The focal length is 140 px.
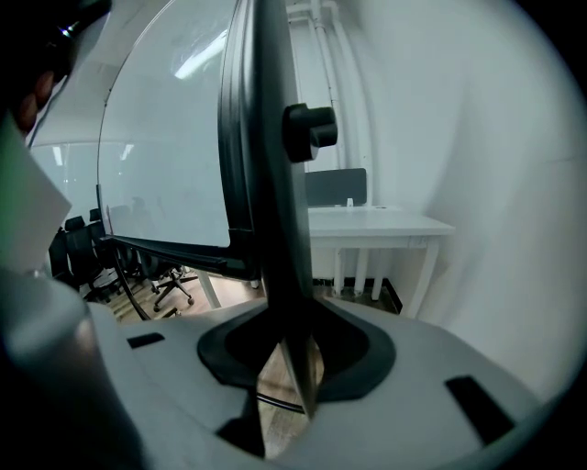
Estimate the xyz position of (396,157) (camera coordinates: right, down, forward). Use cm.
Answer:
(78.6, -57.9, 85.4)

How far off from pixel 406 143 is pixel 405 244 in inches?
36.24

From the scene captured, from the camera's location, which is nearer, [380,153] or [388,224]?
[388,224]

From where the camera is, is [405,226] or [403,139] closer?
[405,226]

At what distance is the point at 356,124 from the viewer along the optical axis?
889mm

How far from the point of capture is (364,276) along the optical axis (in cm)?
122.7

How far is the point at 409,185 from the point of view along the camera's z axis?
0.859 m

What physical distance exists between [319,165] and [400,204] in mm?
727

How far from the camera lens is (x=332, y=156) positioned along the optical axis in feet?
3.298

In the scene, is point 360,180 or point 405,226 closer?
point 405,226

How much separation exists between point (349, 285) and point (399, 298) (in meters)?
0.513

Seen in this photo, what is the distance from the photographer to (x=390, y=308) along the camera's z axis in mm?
1031

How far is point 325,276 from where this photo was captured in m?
1.429

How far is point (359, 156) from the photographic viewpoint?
37.46 inches

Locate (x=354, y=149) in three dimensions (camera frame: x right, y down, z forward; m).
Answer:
(0.476, -0.667, 0.966)

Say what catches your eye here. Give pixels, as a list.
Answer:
- locking knob [308,132]

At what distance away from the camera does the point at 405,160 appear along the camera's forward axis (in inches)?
32.32

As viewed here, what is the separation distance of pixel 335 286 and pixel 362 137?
4.536ft
